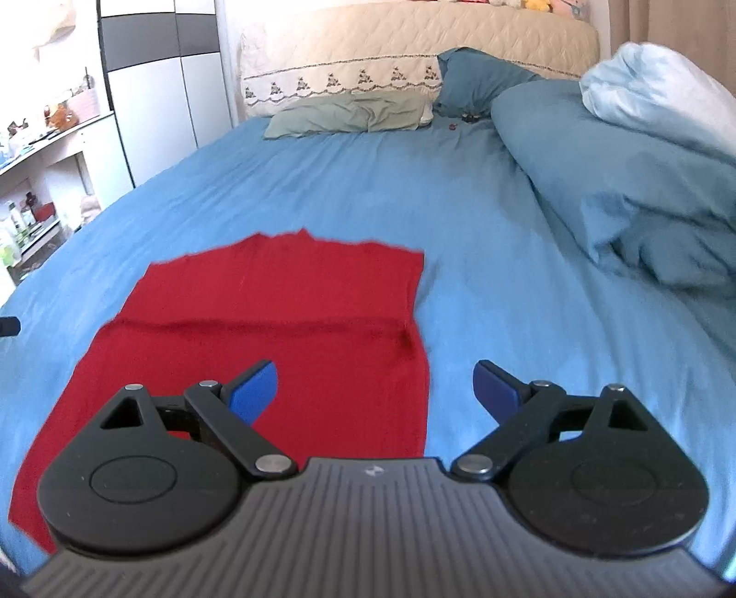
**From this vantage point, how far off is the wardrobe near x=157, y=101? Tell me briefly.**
Roughly 100.8 cm.

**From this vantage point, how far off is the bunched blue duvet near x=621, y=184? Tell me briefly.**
Roughly 38.5 cm.

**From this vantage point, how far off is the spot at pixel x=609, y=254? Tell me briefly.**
Roughly 41.8 cm.

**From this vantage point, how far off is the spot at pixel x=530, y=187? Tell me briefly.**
Roughly 66.1 cm.

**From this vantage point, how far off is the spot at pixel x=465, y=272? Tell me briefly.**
Roughly 44.6 cm.

